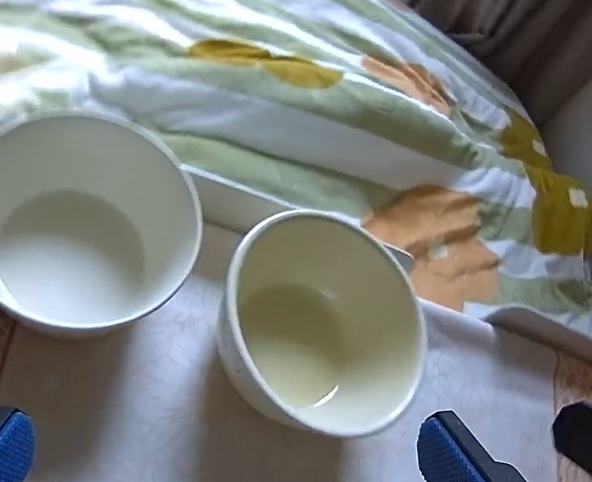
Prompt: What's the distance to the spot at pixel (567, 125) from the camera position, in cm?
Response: 123.0cm

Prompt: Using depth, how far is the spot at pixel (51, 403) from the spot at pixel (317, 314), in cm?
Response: 15.5cm

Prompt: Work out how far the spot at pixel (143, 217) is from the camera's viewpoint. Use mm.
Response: 231mm

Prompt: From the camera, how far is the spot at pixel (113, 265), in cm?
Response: 23.0cm

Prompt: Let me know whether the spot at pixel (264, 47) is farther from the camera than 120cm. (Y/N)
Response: N

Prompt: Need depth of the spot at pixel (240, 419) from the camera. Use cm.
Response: 22.6cm

